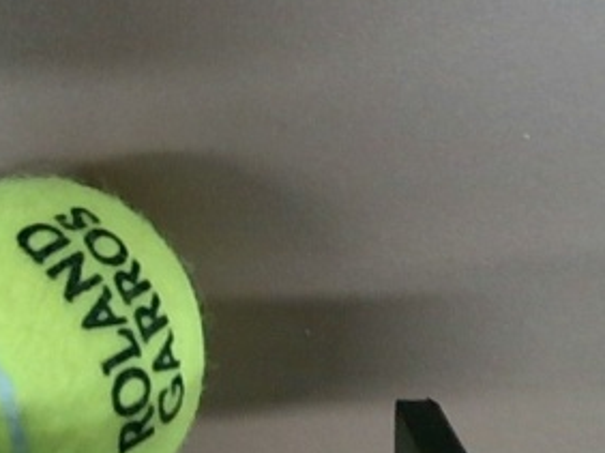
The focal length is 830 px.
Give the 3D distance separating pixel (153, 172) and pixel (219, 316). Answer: Pixel (219, 316) lies at a distance from pixel (153, 172) of about 3.9 cm.
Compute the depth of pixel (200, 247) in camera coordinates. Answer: Measured from the camera, pixel (200, 247) is 19.3 cm away.
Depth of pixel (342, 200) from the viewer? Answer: The camera is separated from pixel (342, 200) by 19.0 cm.
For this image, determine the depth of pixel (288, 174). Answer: The distance from the camera to pixel (288, 174) is 18.7 cm.
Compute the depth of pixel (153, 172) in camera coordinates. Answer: The photo places pixel (153, 172) at a depth of 18.5 cm.
